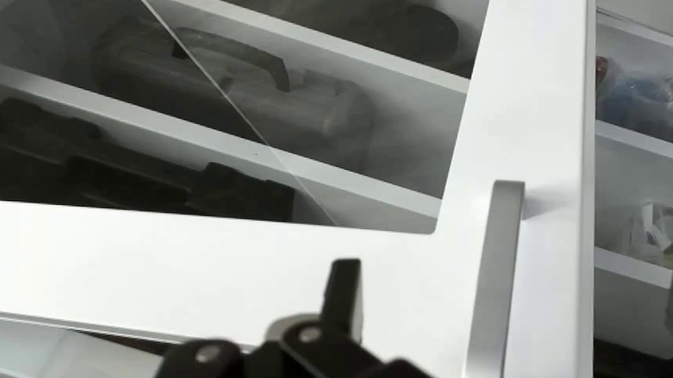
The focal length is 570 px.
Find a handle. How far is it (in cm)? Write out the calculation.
Pixel: (197, 39)
Edge pixels: (181, 28), (289, 78)
Apparent span = √((289 - 181)² + (78 - 28)²) = 119 px
Real span ≈ 14.7 cm
Depth = focal length · real span / apparent span = 570 · 14.7 / 119 = 70.4 cm
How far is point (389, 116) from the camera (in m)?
0.740
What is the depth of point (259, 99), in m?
0.673
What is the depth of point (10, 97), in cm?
56.4
